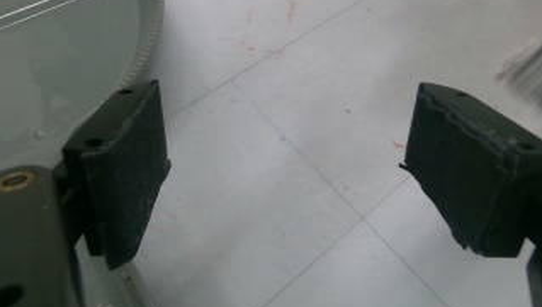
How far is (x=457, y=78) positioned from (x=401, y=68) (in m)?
0.029

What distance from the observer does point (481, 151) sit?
81 mm

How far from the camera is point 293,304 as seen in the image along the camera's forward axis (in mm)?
142

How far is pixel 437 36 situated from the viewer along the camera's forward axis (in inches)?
8.10

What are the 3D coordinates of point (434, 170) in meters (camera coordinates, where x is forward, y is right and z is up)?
(0.100, 0.044, -0.005)

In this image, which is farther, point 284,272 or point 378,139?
point 378,139

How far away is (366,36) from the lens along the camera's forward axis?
0.673 ft

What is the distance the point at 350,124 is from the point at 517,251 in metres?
0.103

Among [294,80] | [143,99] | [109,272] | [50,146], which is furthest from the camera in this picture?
[294,80]

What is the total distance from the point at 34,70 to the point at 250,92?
11.1 centimetres

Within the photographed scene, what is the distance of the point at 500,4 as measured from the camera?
22.0 centimetres

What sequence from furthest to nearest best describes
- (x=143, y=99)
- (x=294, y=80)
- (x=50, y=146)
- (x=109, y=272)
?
(x=294, y=80)
(x=50, y=146)
(x=109, y=272)
(x=143, y=99)

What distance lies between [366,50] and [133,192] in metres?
0.158

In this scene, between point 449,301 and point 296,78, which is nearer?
point 449,301

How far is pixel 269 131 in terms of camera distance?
0.176 metres

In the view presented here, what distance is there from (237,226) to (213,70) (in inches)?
3.29

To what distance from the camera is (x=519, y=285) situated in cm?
14.9

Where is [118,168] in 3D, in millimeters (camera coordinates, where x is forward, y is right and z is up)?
(76, -32, -3)

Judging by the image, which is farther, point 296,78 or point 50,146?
point 296,78

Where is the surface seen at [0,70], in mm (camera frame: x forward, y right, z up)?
(183, -138, 43)

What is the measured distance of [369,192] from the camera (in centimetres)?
16.4

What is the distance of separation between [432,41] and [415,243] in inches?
4.54

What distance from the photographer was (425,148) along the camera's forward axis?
0.102m
